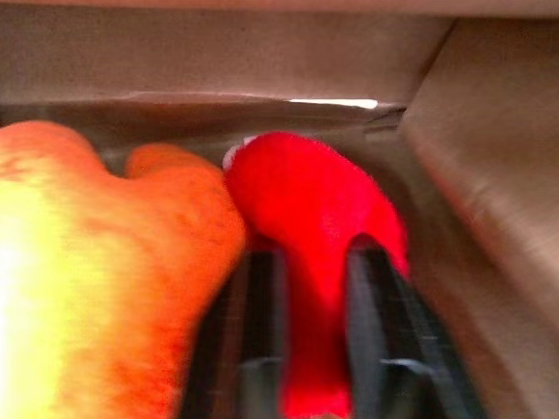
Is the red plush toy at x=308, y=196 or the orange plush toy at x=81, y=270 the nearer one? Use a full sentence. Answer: Of the red plush toy at x=308, y=196 and the orange plush toy at x=81, y=270, the lower depth value goes to the orange plush toy.
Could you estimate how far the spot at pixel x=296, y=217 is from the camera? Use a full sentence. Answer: In camera coordinates, the spot at pixel x=296, y=217 has a depth of 3.5 in.
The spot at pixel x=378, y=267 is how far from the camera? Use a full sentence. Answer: The camera is separated from the spot at pixel x=378, y=267 by 3.1 in.
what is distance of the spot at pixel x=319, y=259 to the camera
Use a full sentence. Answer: The depth of the spot at pixel x=319, y=259 is 3.3 in.
